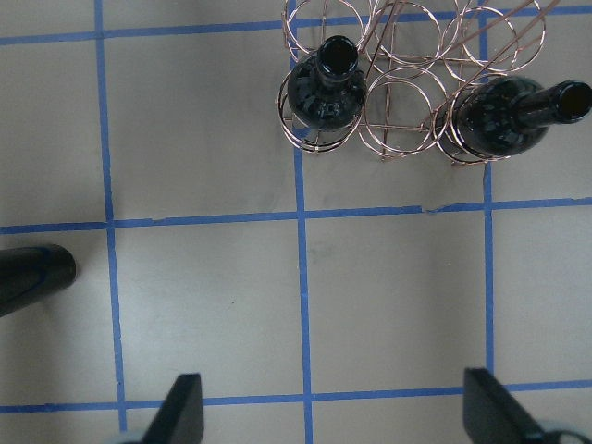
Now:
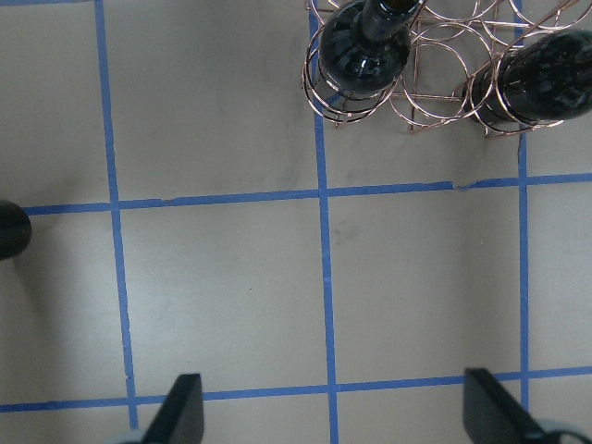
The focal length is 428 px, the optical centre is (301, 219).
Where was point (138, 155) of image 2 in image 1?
[132, 179]
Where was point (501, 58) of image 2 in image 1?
[456, 98]
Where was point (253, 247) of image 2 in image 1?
[236, 264]
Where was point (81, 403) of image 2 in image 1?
[75, 407]
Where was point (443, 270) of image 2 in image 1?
[413, 288]
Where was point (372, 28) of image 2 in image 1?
[324, 79]
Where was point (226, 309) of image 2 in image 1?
[210, 321]
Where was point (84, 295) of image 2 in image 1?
[80, 306]
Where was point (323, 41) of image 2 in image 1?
[289, 85]
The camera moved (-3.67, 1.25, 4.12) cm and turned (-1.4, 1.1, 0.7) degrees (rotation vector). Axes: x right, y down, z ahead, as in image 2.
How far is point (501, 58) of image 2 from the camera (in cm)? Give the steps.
In image 1: (456, 98)
Lens distortion: small
Without the rotation = (456, 98) rotated by (1.4, -1.1, -0.7) degrees = (446, 86)
Disparity in x = 446 - 501 = -55 px
Pixels from centre = 446 - 301 = 145 px
Depth = (focal length × move right - pixels from centre × move ahead) / disparity = (428 × (-3.67) - 145 × 4.12) / (-55) = (-1570.76 - 597.4) / (-55) = -2168.16 / (-55) = 39.4 cm
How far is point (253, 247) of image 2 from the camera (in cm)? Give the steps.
In image 1: (236, 264)
Lens distortion: small
Without the rotation = (236, 264) rotated by (1.4, -1.1, -0.7) degrees = (228, 254)
Disparity in x = 228 - 253 = -25 px
Pixels from centre = 228 - 301 = -73 px
Depth = (focal length × move right - pixels from centre × move ahead) / disparity = (428 × (-3.67) - (-73) × 4.12) / (-25) = (-1570.76 - (-300.76)) / (-25) = -1270 / (-25) = 50.8 cm
